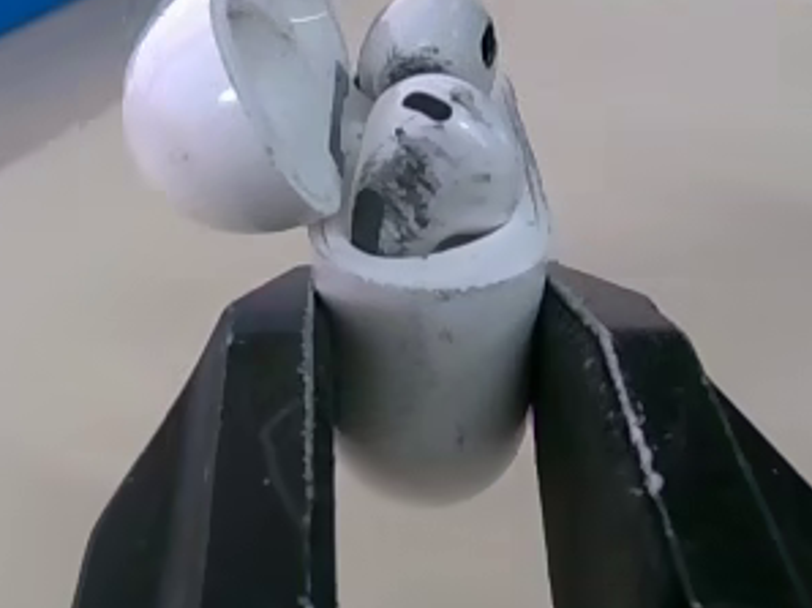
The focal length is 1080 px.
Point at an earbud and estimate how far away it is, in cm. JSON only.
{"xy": [440, 159], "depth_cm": 8.1}
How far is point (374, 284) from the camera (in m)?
0.079
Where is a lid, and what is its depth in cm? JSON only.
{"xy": [241, 72], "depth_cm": 7.5}
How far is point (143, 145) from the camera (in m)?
0.079
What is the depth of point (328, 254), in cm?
8.2
